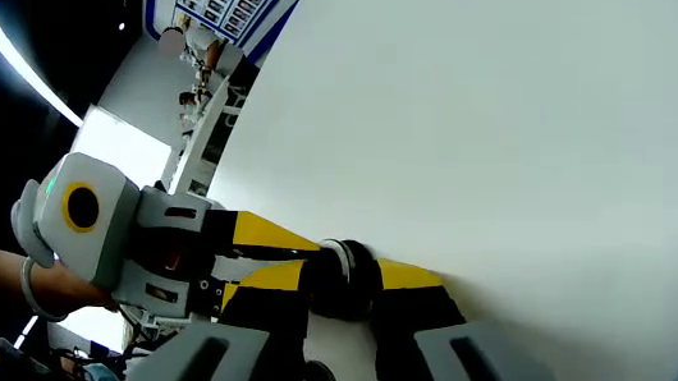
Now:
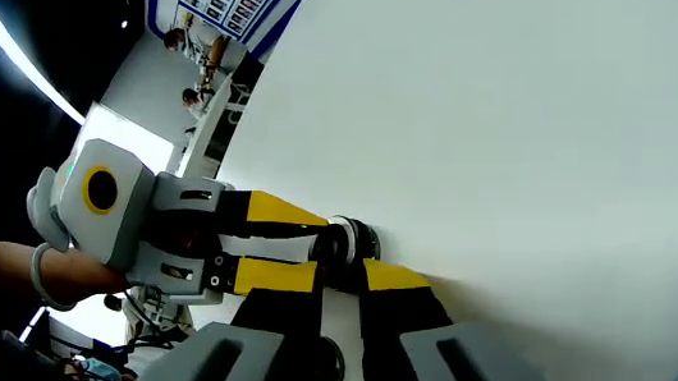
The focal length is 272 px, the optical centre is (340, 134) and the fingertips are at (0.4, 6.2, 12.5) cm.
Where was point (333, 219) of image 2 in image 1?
[324, 243]
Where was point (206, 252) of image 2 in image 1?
[191, 275]
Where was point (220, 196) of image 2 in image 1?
[205, 215]
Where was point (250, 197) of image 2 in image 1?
[236, 218]
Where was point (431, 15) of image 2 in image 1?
[430, 19]
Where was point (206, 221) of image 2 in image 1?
[191, 241]
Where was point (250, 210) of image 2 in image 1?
[236, 232]
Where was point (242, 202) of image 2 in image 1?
[228, 223]
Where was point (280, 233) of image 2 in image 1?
[269, 256]
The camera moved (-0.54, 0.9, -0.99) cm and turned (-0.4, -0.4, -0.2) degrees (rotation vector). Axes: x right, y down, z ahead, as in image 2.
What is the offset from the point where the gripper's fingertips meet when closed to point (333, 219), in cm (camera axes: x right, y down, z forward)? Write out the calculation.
In image 1: (324, 243)
Lens distortion: too large to triangulate
Estimated depth ≈ 14.7 cm
Right of the camera ≈ -0.4 cm
Down from the camera ≈ 4.8 cm
Offset = (right, down, depth) - fingertips = (-0.4, 4.8, 14.7) - (0.4, 6.2, 12.5) = (-0.8, -1.4, 2.2) cm
Between the fingers? no
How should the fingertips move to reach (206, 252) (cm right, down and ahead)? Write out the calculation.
In image 1: (191, 275)
Lens distortion: too large to triangulate
Estimated depth ≈ 13.1 cm
Right of the camera ≈ -7.6 cm
Down from the camera ≈ 6.7 cm
Offset = (right, down, depth) - fingertips = (-7.6, 6.7, 13.1) - (0.4, 6.2, 12.5) = (-8.0, 0.5, 0.6) cm
Between the fingers? no
